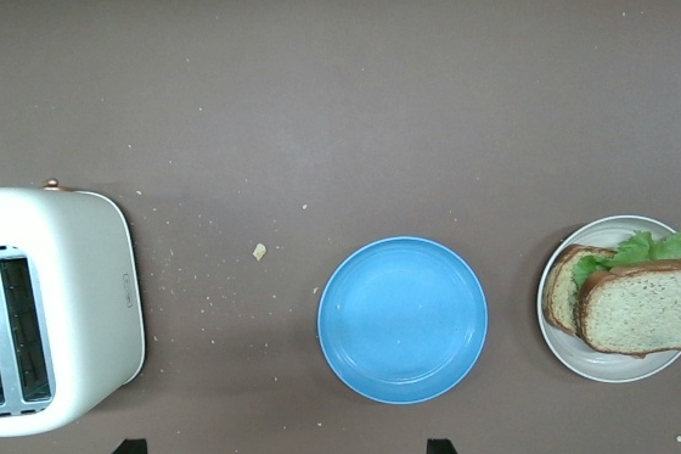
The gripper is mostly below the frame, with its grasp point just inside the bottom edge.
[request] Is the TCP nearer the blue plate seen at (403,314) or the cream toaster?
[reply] the cream toaster
